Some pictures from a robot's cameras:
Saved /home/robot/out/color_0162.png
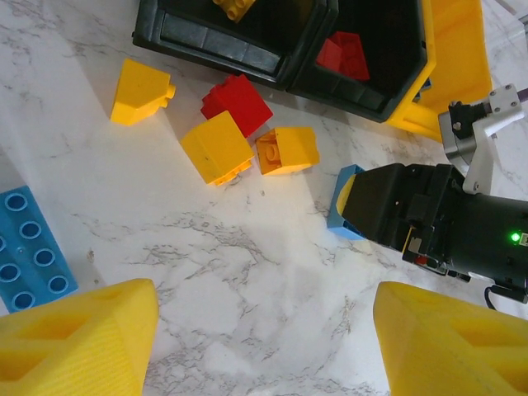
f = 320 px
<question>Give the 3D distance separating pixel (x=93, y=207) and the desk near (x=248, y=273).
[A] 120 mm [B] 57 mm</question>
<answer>A</answer>
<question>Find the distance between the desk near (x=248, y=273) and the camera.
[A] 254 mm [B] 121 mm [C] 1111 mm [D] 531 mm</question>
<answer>A</answer>
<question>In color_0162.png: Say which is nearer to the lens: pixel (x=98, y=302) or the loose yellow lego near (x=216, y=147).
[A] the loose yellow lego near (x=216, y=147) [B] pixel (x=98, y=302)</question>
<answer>B</answer>
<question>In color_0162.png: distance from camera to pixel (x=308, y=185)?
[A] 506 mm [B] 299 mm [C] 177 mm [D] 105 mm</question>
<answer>B</answer>
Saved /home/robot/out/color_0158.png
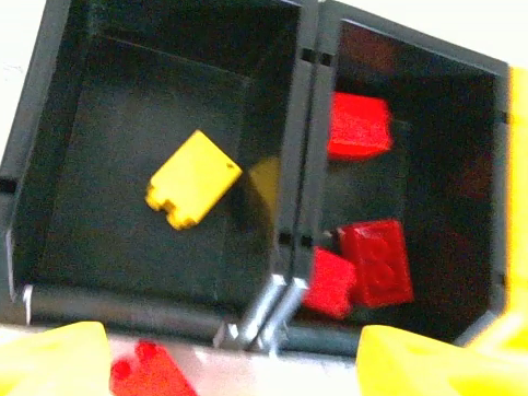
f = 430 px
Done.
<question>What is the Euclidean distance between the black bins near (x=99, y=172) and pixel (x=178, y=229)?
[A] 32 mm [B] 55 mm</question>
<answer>B</answer>
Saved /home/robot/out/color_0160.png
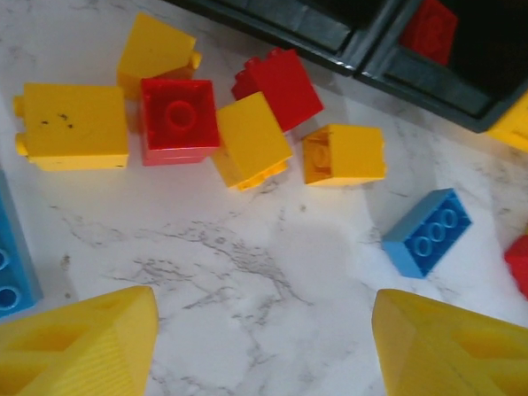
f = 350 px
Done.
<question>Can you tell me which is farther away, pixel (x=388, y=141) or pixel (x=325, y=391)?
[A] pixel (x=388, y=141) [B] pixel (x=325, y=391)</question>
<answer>A</answer>
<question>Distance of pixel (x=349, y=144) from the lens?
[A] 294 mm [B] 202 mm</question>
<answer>B</answer>
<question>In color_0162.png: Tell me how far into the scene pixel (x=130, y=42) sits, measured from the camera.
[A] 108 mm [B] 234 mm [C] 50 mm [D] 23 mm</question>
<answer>B</answer>
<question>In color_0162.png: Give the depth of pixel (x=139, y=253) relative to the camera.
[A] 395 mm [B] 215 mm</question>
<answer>B</answer>
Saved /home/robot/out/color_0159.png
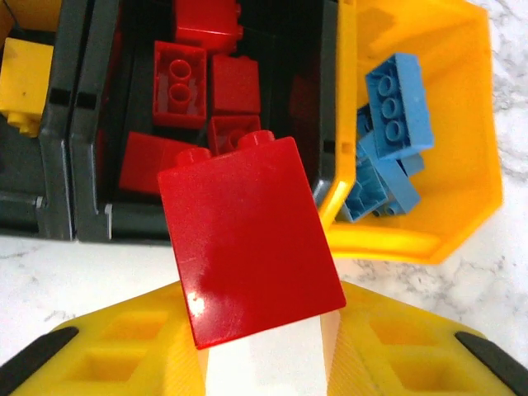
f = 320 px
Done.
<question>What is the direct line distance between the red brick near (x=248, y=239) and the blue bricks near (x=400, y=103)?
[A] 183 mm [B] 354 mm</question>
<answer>A</answer>
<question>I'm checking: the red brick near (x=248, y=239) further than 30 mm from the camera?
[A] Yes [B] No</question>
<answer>A</answer>
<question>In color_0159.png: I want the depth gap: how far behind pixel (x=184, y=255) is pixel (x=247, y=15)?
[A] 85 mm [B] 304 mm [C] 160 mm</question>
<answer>C</answer>
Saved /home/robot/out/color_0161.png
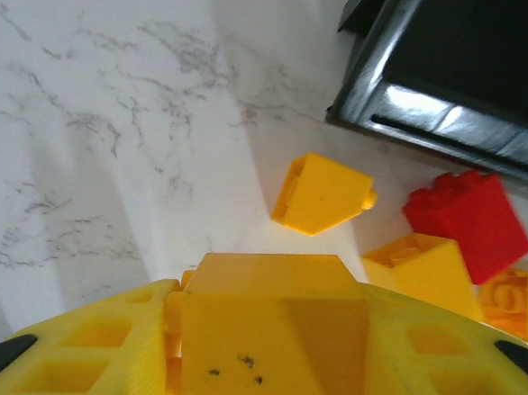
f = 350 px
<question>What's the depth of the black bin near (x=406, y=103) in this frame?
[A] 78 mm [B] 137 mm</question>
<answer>B</answer>
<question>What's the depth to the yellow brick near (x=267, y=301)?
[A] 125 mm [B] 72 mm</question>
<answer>B</answer>
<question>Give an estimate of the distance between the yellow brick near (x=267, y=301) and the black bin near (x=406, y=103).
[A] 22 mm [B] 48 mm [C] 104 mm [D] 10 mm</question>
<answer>C</answer>
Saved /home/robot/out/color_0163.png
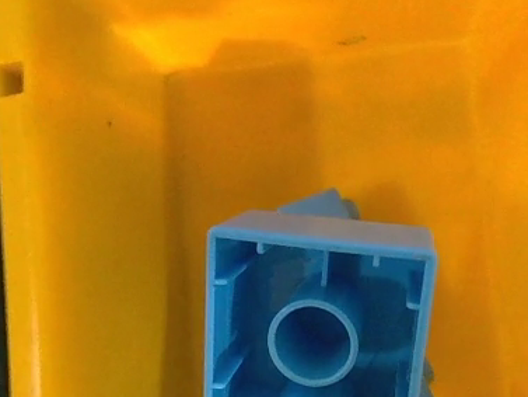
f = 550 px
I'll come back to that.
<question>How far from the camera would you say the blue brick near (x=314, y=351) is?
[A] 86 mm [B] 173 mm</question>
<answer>A</answer>
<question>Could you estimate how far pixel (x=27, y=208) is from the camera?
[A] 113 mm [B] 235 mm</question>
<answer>A</answer>
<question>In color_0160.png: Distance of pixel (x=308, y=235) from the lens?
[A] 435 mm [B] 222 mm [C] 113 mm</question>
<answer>B</answer>
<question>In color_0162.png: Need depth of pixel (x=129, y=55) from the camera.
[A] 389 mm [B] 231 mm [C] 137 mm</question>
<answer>B</answer>
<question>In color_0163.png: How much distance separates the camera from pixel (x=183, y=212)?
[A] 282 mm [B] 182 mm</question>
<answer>B</answer>
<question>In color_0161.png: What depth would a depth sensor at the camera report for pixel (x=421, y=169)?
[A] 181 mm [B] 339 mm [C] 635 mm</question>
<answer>A</answer>
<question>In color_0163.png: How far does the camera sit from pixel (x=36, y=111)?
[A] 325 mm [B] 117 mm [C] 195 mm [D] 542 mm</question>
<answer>B</answer>
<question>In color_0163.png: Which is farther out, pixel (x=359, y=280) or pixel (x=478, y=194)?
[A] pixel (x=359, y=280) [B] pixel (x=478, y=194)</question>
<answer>B</answer>
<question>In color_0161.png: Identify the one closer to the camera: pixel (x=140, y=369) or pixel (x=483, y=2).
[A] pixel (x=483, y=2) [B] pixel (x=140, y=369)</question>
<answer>B</answer>
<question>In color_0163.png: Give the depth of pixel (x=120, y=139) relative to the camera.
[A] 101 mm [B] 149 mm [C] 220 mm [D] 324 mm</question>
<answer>B</answer>
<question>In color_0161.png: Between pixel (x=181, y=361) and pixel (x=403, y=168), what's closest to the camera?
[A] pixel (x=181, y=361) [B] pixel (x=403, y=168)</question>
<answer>A</answer>
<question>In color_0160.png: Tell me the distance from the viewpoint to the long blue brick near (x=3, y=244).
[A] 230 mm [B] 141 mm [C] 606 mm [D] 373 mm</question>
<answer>B</answer>
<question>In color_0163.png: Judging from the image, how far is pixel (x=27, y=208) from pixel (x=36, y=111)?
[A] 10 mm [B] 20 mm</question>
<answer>B</answer>
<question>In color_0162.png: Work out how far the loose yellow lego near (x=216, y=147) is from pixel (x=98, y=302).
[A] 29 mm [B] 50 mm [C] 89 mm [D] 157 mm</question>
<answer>D</answer>
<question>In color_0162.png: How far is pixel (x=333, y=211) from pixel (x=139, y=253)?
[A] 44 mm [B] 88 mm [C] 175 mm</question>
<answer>C</answer>
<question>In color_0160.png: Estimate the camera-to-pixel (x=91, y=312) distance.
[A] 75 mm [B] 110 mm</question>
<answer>A</answer>
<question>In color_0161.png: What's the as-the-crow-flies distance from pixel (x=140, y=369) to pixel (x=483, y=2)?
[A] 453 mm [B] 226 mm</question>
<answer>B</answer>
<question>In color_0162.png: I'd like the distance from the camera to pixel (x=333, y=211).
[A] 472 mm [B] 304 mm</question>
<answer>B</answer>
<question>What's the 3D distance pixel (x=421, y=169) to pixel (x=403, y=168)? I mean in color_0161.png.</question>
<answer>10 mm</answer>
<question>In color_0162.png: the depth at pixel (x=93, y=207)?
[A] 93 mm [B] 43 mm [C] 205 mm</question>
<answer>C</answer>
